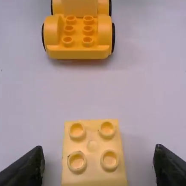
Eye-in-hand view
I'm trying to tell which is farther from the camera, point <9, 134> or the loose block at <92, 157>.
Point <9, 134>.

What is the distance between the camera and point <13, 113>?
0.123m.

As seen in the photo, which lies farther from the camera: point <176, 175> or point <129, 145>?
Point <129, 145>.

